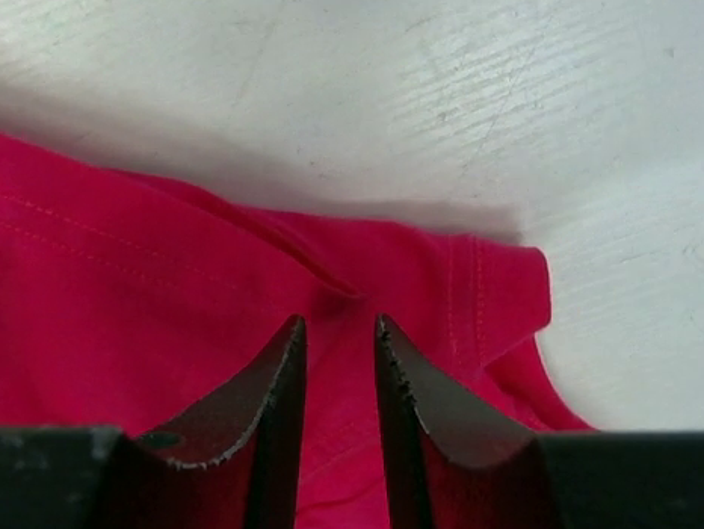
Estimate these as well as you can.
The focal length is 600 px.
**Can the camera see the bare counter right now? Yes or no?**
yes

**Between the spot at <580, 374> and the crimson-pink t-shirt at <50, 310>, which is further from where the shot was taken? Reply in plain English. Answer "None" if you can't see it.**
Of the crimson-pink t-shirt at <50, 310> and the spot at <580, 374>, the camera is farther from the spot at <580, 374>.

**From this vantage point, how far off is the spot at <567, 215>? Reply in plain English.**
Seen from the camera, the spot at <567, 215> lies at a depth of 179 millimetres.

